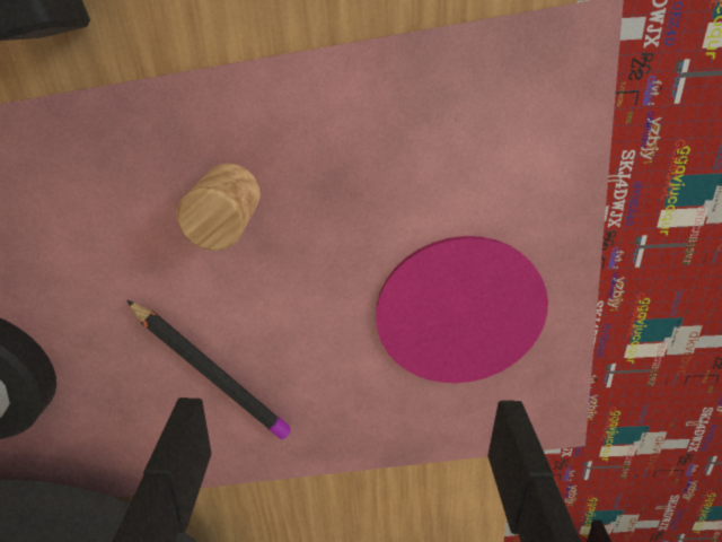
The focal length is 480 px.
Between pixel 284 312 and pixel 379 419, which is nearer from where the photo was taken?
pixel 284 312

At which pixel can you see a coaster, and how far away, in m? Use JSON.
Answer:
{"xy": [461, 309], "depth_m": 0.279}

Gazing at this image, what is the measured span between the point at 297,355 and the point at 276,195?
0.103 metres

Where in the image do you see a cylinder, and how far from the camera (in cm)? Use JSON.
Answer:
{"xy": [219, 207], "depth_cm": 20.9}

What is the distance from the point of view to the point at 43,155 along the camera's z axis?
0.240 m

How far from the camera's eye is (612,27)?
214 mm

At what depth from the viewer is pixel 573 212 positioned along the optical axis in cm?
25.5

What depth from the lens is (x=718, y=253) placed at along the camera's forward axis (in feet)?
3.812

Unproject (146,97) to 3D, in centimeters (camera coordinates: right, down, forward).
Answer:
(-10.2, -8.2, 22.8)

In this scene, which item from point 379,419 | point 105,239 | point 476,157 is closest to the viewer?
point 476,157

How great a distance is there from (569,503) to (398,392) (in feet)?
5.237

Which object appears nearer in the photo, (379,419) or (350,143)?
(350,143)

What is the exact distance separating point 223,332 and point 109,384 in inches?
3.49

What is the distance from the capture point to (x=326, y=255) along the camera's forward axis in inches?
10.51

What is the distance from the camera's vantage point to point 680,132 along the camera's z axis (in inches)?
40.44

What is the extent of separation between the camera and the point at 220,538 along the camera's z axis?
1.277 feet

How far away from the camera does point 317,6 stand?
8.37 inches

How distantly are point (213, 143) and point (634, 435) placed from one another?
160.4cm

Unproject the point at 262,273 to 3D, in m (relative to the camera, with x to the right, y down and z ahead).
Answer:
(-0.056, 0.002, 0.272)

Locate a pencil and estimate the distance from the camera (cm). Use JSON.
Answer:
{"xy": [210, 369], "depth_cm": 29.3}
